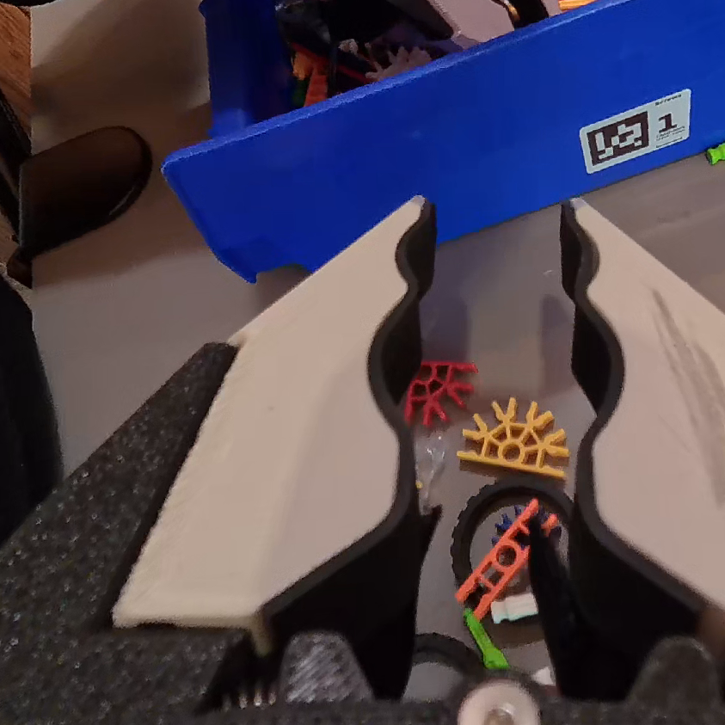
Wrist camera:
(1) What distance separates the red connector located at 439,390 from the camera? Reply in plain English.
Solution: Measured from the camera, the red connector located at 439,390 is 10.0 inches away.
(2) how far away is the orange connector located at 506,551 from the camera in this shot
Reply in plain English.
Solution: Along the camera's viewing axis, the orange connector located at 506,551 is 8.9 inches out.
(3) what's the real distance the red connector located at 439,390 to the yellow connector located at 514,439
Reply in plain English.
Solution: The distance of the red connector located at 439,390 from the yellow connector located at 514,439 is about 1.4 inches.
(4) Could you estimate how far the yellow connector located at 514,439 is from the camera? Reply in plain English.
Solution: The distance from the camera to the yellow connector located at 514,439 is 9.2 inches.
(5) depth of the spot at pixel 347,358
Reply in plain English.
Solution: From the lens, the spot at pixel 347,358 is about 3.7 inches away.
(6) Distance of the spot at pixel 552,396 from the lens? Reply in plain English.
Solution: The spot at pixel 552,396 lies at roughly 9.4 inches from the camera.
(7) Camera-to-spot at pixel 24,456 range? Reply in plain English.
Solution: Relative to the camera, the spot at pixel 24,456 sits at a depth of 12.0 inches.
